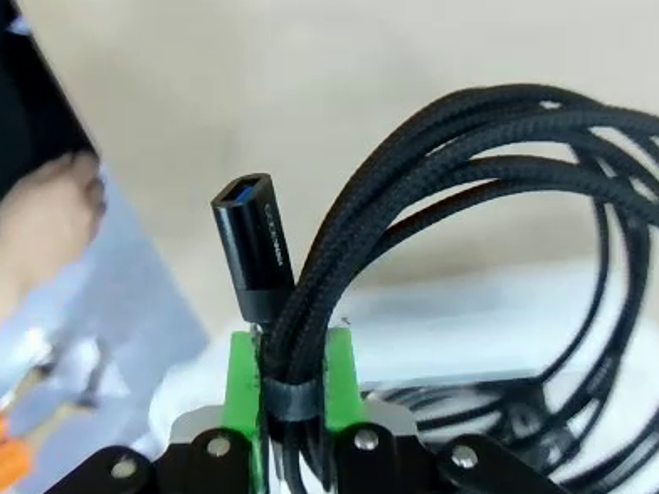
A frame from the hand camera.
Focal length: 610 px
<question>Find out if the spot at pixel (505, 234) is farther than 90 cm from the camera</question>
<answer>no</answer>
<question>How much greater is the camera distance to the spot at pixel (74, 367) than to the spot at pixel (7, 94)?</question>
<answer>167.5 cm</answer>
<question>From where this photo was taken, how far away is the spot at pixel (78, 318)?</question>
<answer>199.3 cm</answer>
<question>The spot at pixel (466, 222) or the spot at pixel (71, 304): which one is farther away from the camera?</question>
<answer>the spot at pixel (71, 304)</answer>
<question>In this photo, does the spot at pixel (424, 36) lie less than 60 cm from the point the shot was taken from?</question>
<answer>yes</answer>
